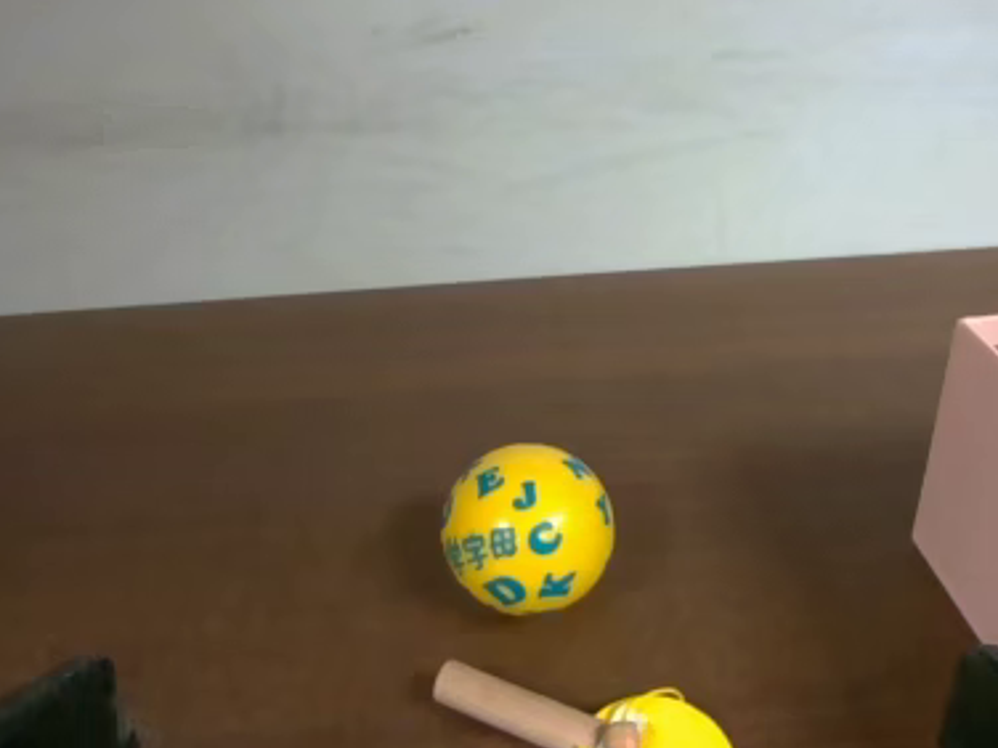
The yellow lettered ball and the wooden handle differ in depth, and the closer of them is the wooden handle.
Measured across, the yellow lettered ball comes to 6.4 centimetres.
